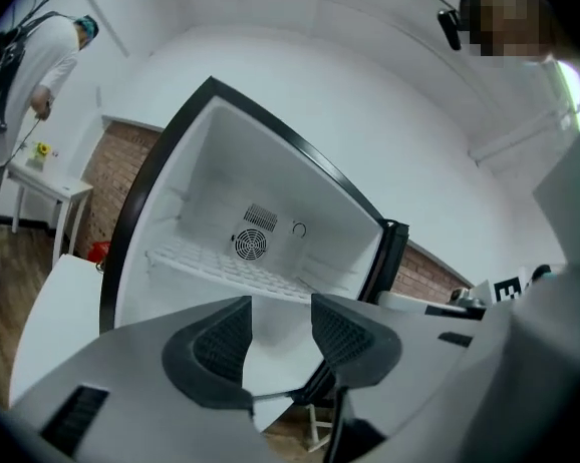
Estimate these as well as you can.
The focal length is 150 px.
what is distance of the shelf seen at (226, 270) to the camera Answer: 23.7 cm.
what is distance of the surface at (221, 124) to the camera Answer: 14.6 cm.
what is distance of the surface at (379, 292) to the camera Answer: 27.9 cm.
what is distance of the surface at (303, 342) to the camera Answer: 33.0 cm.
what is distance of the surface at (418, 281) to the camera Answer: 95.6 cm.
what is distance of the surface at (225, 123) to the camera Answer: 14.5 cm.
